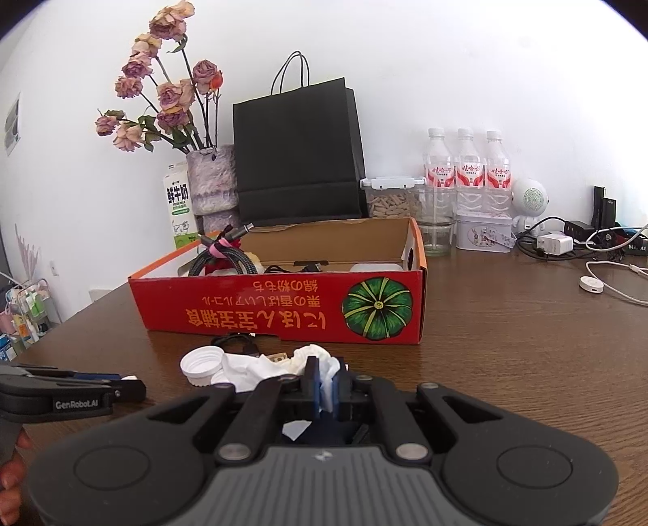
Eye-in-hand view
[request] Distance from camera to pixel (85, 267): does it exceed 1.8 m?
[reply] No.
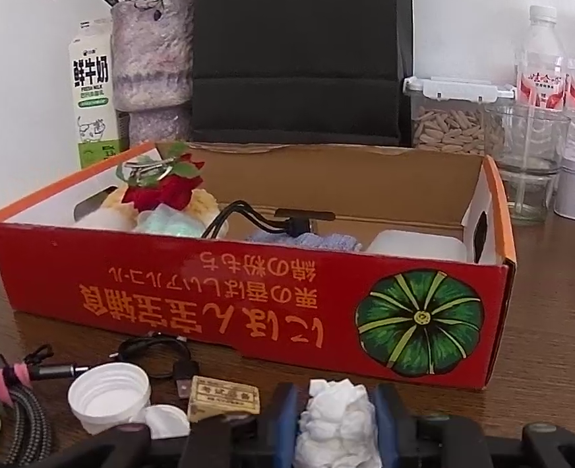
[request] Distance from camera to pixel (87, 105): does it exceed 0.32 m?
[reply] Yes.
